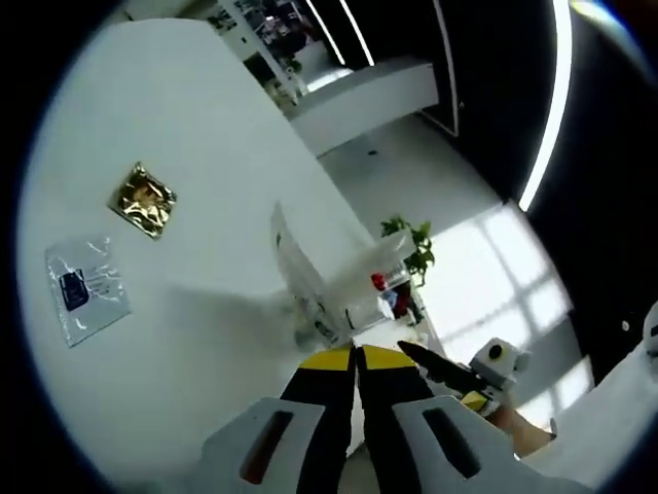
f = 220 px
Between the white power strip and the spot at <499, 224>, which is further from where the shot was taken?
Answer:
no white power strip in view
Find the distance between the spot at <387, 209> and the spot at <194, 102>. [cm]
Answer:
264.7
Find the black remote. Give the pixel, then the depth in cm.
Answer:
black remote not found
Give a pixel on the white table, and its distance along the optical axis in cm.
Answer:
<205, 134>, 24.4 centimetres
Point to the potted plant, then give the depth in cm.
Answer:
<421, 259>, 106.7 centimetres
